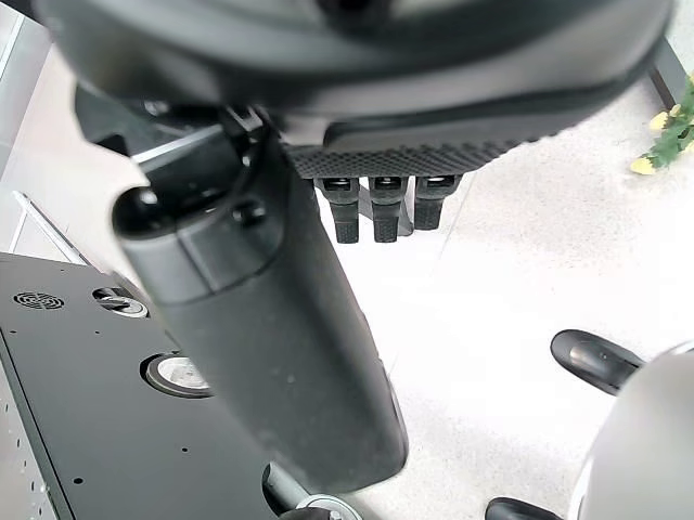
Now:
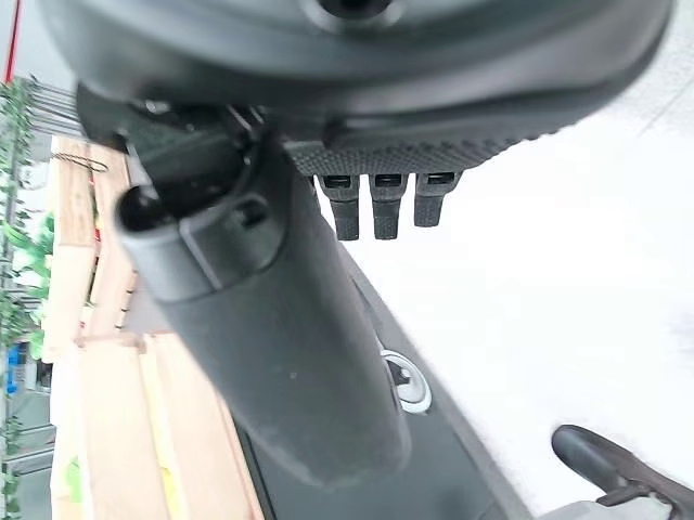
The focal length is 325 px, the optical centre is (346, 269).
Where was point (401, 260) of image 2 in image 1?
hidden
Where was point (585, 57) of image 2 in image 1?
on the gripper
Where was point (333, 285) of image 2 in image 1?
on the gripper
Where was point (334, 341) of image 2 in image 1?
on the gripper
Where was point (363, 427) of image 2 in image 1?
on the gripper
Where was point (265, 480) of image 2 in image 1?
hidden
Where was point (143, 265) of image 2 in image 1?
on the gripper
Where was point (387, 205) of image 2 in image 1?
on the gripper
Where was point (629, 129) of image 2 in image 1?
hidden
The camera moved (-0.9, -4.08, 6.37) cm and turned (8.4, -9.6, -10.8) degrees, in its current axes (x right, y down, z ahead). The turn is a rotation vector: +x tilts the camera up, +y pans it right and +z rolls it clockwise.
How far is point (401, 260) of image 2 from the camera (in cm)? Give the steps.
In image 1: hidden, so can't triangulate
Estimated depth ≈ 73.8 cm
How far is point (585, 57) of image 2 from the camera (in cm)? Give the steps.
In image 1: it moves with the camera, so can't triangulate
Estimated depth ≈ 4.1 cm
